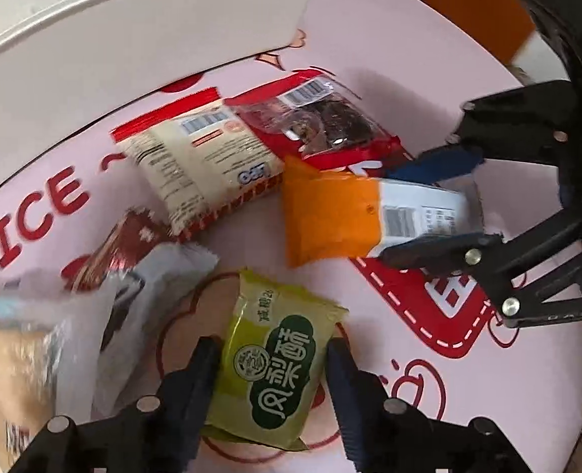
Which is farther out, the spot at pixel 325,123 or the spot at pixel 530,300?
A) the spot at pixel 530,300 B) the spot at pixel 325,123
B) the spot at pixel 325,123
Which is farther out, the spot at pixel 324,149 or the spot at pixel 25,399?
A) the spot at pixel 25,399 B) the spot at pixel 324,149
B) the spot at pixel 324,149
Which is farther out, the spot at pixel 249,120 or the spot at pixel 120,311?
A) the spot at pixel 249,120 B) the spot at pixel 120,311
A) the spot at pixel 249,120
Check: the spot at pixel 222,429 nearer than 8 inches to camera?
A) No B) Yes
B) Yes
